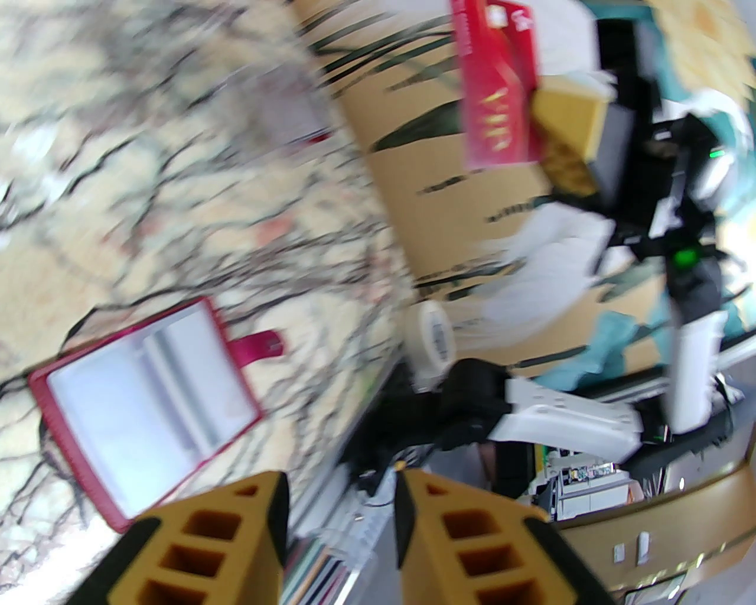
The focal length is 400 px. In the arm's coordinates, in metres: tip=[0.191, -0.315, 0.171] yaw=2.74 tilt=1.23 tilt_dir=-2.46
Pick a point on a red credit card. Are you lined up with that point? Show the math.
Red credit card: at (497, 57)
Where the gripper would land if it went straight down: (95, 457)
Offset right in the picture ≈ 0.018 m
Offset up in the picture ≈ 0.152 m
Picture right, in the arm's axes = (cos(yaw), sin(yaw)) = (cos(2.74), sin(2.74)) = (-0.920, 0.391)
Picture up, in the arm's axes = (-sin(yaw), cos(yaw)) = (-0.391, -0.920)
Move = offset right × picture right + offset up × picture up = 0.018 × (-0.920, 0.391) + 0.152 × (-0.391, -0.920) = (-0.076, -0.133) m
New position = tip + move = (0.191, -0.315) + (-0.076, -0.133) = (0.115, -0.448) m
Length of the move = √((-0.076)² + (-0.133)²) = 0.153 m
Lined up (within 0.02 m)? 0.153 ≥ 0.02, so no
